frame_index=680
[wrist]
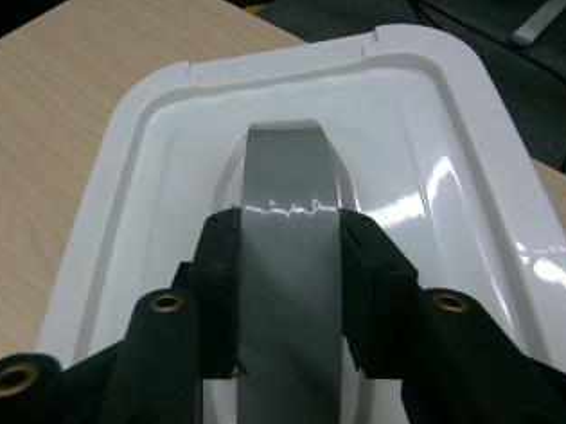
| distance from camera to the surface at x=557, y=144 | 47.8 inches |
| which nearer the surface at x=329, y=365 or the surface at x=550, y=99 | the surface at x=329, y=365 |
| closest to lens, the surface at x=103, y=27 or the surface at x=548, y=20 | the surface at x=103, y=27 |
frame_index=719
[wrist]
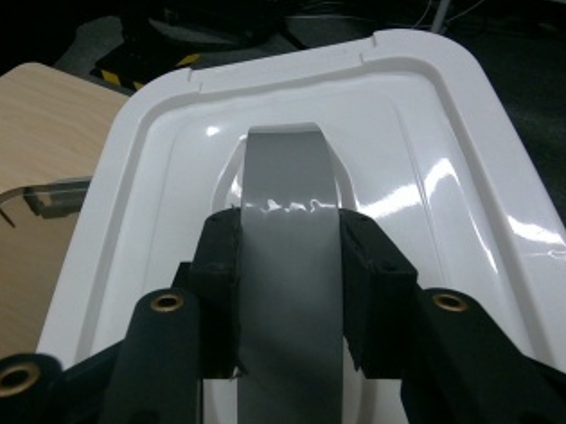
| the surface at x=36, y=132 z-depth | 19.0 inches |
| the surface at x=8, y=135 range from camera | 18.8 inches |
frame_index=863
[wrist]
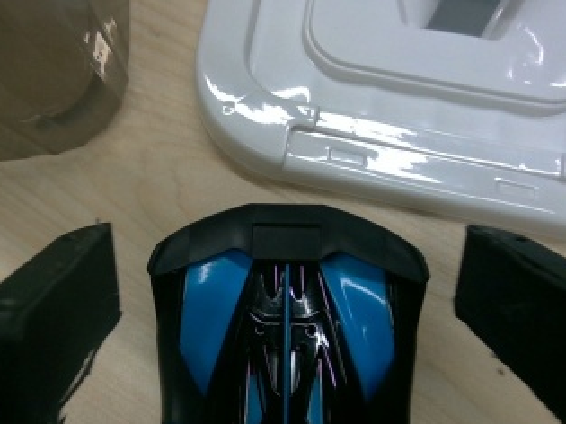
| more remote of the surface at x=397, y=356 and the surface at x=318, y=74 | the surface at x=318, y=74 |
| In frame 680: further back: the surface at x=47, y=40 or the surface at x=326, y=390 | the surface at x=47, y=40 |
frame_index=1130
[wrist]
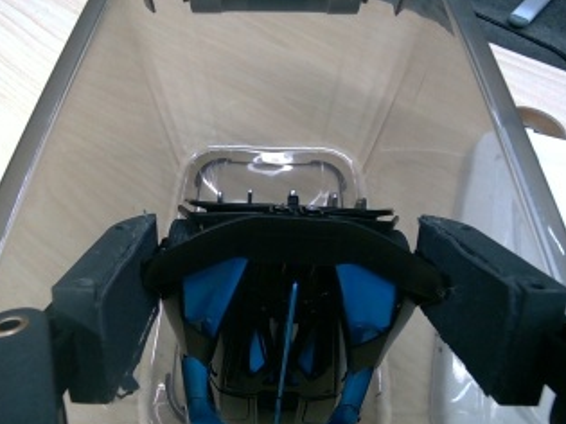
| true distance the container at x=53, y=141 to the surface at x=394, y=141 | 8.9 inches |
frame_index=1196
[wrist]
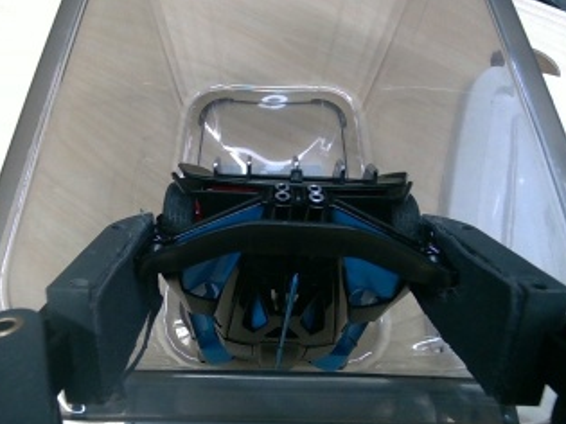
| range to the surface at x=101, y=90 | 11.2 inches |
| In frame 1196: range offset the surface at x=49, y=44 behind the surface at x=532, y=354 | 2.5 inches |
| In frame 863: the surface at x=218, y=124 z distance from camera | 5.0 inches |
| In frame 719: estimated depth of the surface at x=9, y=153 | 18.0 inches |
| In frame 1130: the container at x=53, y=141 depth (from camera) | 5.2 inches |
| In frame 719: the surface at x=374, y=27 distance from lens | 72.8 inches |
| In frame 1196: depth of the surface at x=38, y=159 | 4.4 inches |
